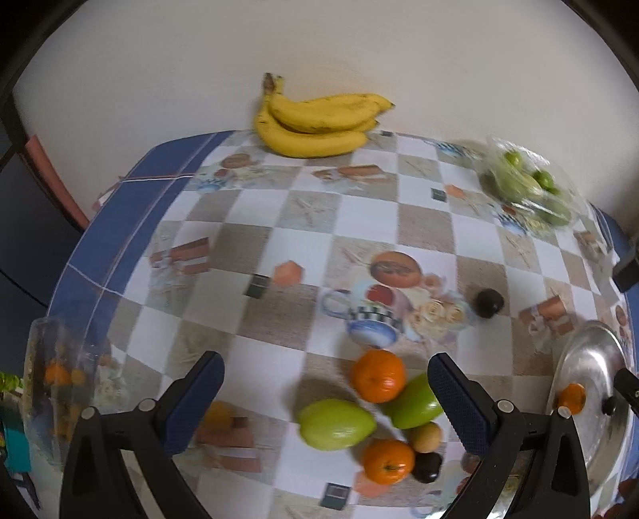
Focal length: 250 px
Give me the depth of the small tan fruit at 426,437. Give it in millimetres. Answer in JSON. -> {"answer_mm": 141}
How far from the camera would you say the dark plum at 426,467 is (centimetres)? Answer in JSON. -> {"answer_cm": 12.9}
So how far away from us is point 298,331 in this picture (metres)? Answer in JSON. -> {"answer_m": 0.208}
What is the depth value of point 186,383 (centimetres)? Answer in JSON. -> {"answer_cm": 7.6}
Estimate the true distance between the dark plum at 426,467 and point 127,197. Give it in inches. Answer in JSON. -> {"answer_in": 23.0}
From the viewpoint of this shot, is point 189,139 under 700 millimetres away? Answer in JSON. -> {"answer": true}
